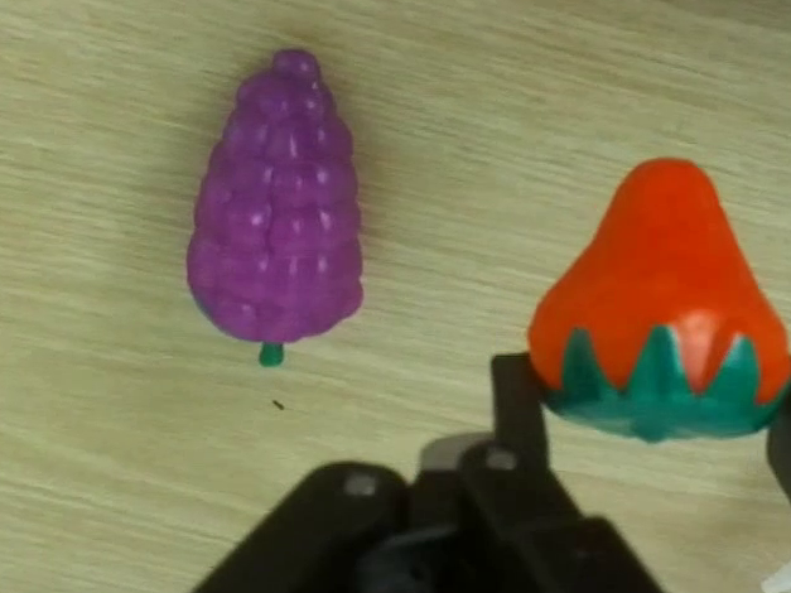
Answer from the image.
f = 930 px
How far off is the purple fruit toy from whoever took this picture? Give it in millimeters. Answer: 233
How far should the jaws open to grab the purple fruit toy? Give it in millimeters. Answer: 41
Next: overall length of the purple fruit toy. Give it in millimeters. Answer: 88
